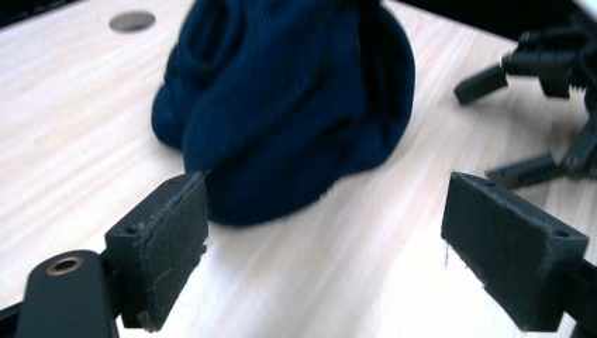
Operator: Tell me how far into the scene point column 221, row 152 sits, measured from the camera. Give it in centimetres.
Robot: 16.7
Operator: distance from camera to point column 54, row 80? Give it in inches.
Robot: 10.9
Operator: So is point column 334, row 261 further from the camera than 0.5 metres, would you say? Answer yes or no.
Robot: No.
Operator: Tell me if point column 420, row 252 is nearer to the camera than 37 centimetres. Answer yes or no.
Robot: Yes.
